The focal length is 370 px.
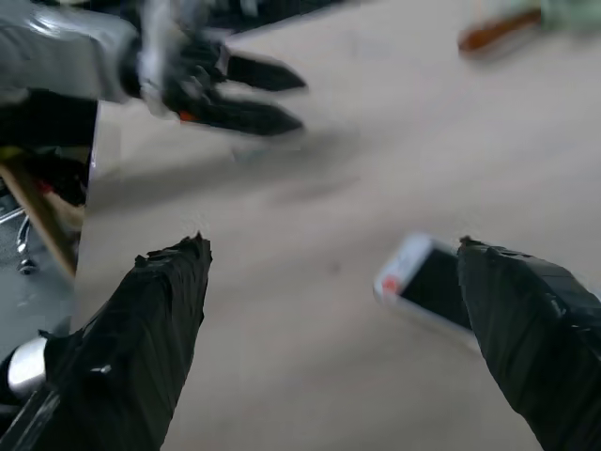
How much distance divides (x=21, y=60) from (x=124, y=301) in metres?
0.314

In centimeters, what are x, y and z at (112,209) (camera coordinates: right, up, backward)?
(-16.8, 1.5, -33.9)

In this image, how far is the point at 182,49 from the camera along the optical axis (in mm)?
277

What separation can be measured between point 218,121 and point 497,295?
23.7 cm

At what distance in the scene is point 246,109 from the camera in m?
0.271

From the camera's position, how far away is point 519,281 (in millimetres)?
72

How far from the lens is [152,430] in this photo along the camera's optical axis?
0.216 ft

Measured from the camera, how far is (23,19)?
27.0 cm

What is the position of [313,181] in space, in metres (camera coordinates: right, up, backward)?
(0.015, 0.037, -0.309)

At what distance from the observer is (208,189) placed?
0.331 metres

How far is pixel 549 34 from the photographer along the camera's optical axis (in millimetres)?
417

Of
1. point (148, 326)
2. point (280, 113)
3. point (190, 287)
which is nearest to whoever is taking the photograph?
point (148, 326)

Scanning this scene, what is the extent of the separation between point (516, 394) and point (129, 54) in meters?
0.322

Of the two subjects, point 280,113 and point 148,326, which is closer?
point 148,326

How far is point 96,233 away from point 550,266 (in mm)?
331

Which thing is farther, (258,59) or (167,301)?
(258,59)

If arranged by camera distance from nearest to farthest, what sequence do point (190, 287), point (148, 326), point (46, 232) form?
point (148, 326)
point (190, 287)
point (46, 232)

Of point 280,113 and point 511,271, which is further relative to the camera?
point 280,113

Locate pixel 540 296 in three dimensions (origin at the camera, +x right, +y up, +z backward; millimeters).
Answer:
(44, -13, -66)

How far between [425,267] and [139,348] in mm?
196

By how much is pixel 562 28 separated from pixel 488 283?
492mm

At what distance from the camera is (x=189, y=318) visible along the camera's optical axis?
8.3 cm

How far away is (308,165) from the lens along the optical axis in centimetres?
32.7
